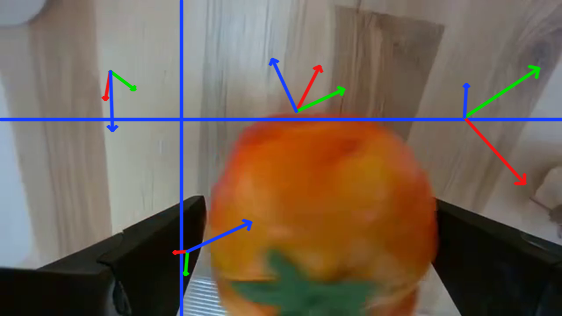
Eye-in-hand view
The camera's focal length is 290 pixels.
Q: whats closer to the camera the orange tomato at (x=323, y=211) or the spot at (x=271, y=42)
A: The orange tomato at (x=323, y=211) is closer to the camera.
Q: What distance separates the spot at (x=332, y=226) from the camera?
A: About 73 millimetres.
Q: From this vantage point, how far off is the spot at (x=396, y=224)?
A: Depth: 76 millimetres.
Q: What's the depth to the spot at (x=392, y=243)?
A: Around 76 millimetres.
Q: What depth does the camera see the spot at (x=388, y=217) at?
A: Somewhere near 75 millimetres.
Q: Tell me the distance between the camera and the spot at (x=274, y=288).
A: Around 77 millimetres.
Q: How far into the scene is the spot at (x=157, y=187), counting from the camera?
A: 136 millimetres, roughly.
